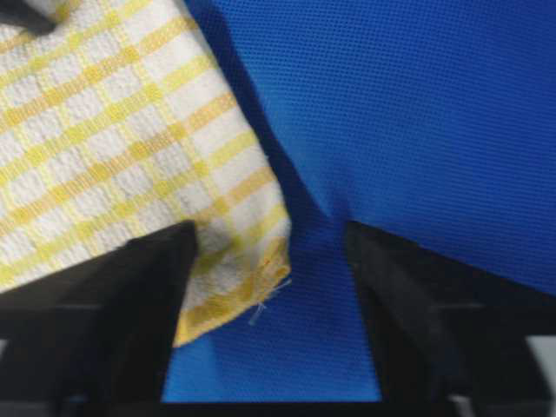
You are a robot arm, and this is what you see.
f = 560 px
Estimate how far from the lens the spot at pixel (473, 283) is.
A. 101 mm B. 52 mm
A.

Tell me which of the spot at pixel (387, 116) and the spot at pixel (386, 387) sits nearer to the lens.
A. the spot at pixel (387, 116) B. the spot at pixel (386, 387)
B.

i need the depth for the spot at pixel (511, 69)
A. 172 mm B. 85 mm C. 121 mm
A.

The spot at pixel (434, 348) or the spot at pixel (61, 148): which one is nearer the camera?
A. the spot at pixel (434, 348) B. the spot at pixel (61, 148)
A.

